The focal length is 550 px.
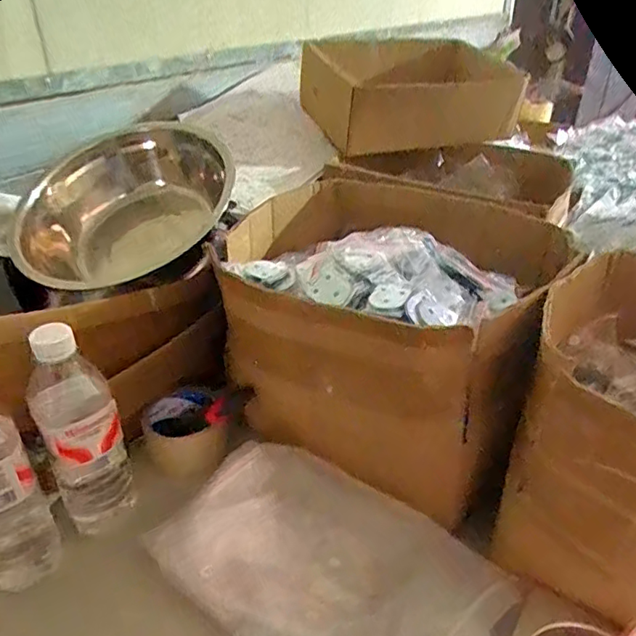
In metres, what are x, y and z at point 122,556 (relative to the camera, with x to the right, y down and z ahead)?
(-0.188, 0.229, 0.526)

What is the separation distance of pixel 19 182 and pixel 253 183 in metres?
0.307

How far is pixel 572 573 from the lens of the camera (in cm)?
41.7

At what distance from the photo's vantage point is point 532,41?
2098 millimetres

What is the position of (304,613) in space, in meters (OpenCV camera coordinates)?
(-0.011, 0.244, 0.453)

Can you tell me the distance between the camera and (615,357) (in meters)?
0.468

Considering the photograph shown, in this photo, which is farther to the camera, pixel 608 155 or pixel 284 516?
pixel 608 155

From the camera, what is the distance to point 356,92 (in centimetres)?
74.1

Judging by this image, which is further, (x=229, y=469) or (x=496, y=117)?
(x=496, y=117)

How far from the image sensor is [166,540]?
19.26 inches

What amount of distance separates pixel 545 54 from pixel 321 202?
1.963 metres

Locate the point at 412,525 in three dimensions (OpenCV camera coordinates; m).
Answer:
(0.084, 0.184, 0.486)

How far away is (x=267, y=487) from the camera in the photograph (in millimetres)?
522

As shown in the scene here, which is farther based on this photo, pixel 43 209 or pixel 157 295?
pixel 43 209

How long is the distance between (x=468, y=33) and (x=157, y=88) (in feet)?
4.169

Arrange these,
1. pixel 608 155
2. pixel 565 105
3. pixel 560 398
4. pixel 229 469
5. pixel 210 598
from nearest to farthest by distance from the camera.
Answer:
pixel 560 398 < pixel 210 598 < pixel 229 469 < pixel 608 155 < pixel 565 105

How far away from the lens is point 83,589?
519 mm

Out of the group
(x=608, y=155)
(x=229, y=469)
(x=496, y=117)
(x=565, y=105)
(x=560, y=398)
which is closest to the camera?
(x=560, y=398)

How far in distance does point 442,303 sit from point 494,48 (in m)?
1.747

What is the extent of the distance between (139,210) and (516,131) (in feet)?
2.877

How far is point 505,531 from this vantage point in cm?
46.8

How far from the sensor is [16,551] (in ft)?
1.536

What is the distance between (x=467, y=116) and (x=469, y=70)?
0.064m
